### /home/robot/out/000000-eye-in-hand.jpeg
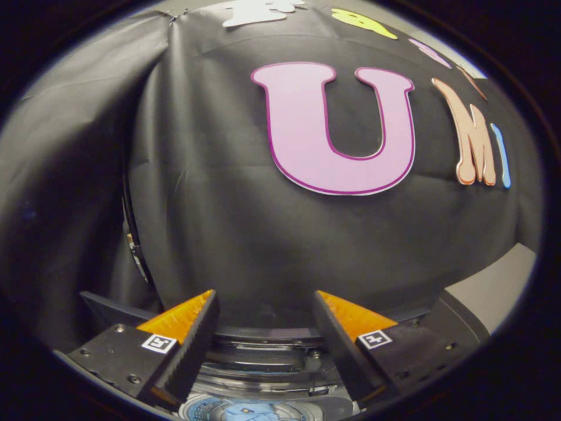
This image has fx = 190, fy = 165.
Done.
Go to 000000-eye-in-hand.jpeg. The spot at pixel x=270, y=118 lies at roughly 271 mm from the camera.
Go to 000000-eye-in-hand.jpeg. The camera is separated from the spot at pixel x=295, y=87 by 258 mm.
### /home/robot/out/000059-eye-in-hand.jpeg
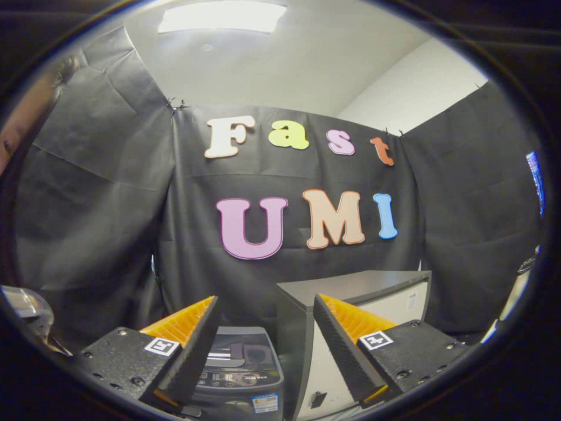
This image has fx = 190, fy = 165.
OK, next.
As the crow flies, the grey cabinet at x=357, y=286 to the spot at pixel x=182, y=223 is 683 mm.
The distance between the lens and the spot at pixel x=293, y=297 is 372 mm.
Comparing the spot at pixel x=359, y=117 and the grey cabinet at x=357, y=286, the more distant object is the spot at pixel x=359, y=117.
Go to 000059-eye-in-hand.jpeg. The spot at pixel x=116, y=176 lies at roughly 464 mm from the camera.
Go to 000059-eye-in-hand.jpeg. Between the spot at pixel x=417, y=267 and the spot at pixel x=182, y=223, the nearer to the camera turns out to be the spot at pixel x=182, y=223.
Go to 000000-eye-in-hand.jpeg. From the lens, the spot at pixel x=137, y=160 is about 258 mm away.
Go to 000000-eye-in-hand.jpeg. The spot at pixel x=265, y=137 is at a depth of 279 mm.
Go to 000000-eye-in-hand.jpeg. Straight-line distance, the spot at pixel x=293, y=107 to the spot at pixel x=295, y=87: 49 mm.
